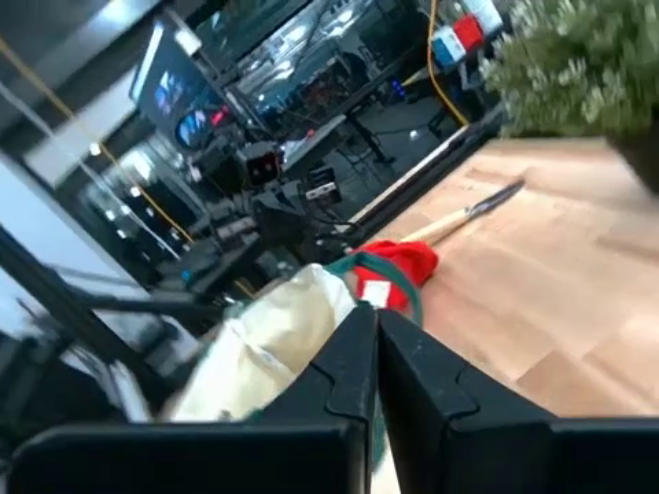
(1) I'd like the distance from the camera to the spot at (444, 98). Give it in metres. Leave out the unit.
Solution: 2.52
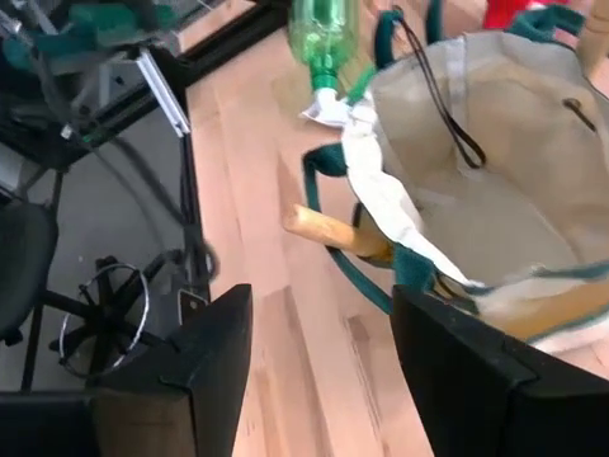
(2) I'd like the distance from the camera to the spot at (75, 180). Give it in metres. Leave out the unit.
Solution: 2.46
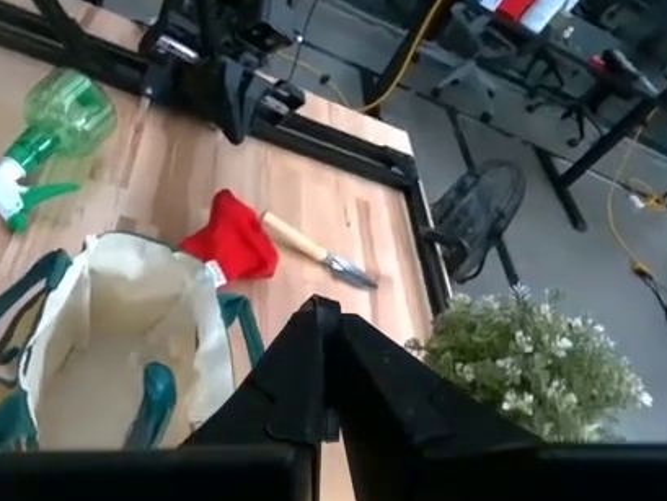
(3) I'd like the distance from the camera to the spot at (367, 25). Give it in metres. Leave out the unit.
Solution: 3.81
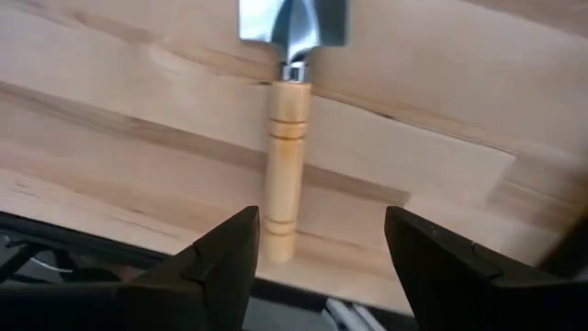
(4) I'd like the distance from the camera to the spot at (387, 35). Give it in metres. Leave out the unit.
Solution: 0.13
